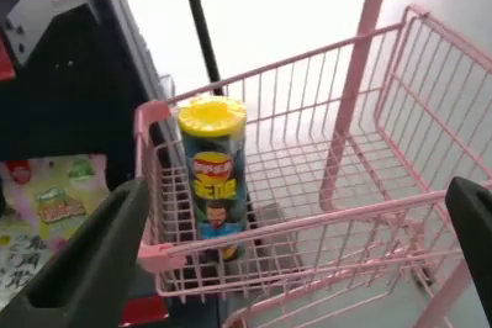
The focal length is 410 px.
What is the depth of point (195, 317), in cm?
101.1
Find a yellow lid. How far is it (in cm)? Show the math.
Location: (212, 116)
Opposite edges: (178, 117), (246, 117)
Size in the image = 246 - 178 = 68 px
Physical size ~ 6.7 cm
Distance = focal length * physical size / size in the image = 410 * 6.7 / 68 = 40.4 cm
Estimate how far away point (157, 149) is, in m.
0.615
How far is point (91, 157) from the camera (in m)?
0.564
